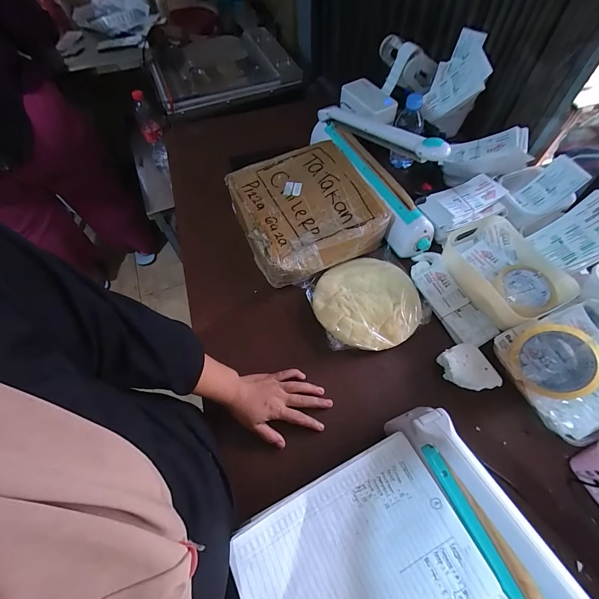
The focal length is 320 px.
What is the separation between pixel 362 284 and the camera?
0.61 m

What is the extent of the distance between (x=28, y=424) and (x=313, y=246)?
47.5 centimetres

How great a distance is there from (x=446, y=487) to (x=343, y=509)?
5.12 inches

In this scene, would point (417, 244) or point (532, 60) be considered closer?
point (417, 244)

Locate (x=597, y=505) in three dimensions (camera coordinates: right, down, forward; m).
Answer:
(0.394, 0.272, 0.425)

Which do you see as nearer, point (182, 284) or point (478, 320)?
point (478, 320)

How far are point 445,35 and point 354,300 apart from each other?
0.88 meters

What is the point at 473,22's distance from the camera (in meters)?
0.81

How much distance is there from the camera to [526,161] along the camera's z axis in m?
0.67

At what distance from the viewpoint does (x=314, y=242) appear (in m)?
0.58

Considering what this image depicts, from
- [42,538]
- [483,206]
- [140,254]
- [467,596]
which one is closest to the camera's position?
[42,538]

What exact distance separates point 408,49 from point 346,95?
0.17 m

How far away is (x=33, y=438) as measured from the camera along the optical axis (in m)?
0.15

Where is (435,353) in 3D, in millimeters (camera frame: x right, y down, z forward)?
(234, 93, 552)

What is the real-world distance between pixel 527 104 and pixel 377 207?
1.541 feet

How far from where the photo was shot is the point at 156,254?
1563 millimetres

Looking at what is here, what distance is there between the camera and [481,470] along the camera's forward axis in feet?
1.18

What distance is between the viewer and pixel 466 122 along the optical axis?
858mm

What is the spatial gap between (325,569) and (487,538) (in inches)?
7.33

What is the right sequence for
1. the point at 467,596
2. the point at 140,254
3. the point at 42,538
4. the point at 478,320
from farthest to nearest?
the point at 140,254, the point at 478,320, the point at 467,596, the point at 42,538

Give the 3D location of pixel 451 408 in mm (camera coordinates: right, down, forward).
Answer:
(243, 174, 513)

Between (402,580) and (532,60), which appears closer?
(402,580)

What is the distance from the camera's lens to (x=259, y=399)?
484mm
